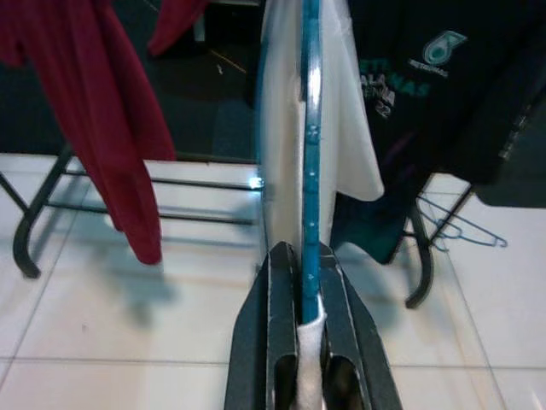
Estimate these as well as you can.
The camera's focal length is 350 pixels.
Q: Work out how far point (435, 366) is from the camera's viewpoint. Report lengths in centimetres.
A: 80.3
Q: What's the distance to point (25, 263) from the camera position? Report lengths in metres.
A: 0.873
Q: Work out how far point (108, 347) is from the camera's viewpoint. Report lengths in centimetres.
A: 79.1
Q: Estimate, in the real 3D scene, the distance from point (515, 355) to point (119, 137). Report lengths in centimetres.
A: 99.7
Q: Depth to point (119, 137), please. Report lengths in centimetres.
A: 51.6
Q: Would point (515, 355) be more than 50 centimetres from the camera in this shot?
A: Yes
